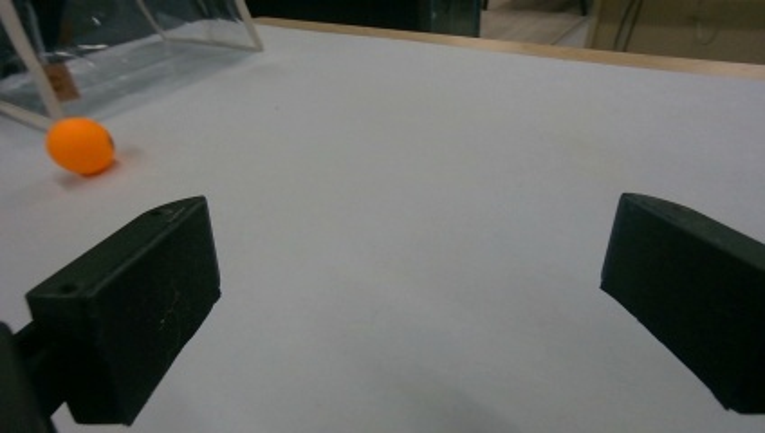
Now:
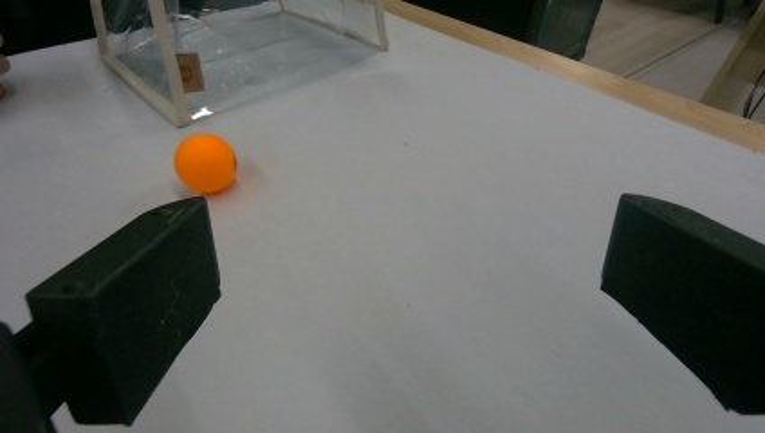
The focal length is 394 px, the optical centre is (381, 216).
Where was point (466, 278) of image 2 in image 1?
[321, 183]
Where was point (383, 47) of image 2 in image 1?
[258, 48]
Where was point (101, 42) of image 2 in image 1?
out of view
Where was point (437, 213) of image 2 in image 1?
[299, 147]
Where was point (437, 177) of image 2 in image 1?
[301, 125]
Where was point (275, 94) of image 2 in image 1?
[156, 98]
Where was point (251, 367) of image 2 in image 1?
hidden
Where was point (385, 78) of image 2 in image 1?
[259, 69]
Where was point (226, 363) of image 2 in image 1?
hidden
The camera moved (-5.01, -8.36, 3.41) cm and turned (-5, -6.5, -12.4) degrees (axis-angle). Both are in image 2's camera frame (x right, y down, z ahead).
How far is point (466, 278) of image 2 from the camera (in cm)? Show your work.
Same point in image 1: (321, 183)
Lens distortion: small
Without the rotation = (321, 183) rotated by (5, 6.5, 12.4) degrees = (378, 141)
Shift in y = 141 − 278 = -137 px
Pixels from centre = 141 − 216 = -75 px
Depth = (focal length × move down − pixels from centre × move ahead) / shift = (394 × (-8.36) − (-75) × 3.41) / (-137) = (-3293.84 − (-255.75)) / (-137) = -3038.09 / (-137) = 22.2 cm
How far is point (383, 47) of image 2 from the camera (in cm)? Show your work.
Same point in image 1: (258, 48)
Lens distortion: small
Without the rotation = (258, 48) rotated by (5, 6.5, 12.4) degrees = (344, -8)
Shift in y = -8 − 47 = -55 px
Pixels from centre = -8 − 216 = -224 px
Depth = (focal length × move down − pixels from centre × move ahead) / shift = (394 × (-8.36) − (-224) × 3.41) / (-55) = (-3293.84 − (-763.84)) / (-55) = -2530 / (-55) = 46.0 cm
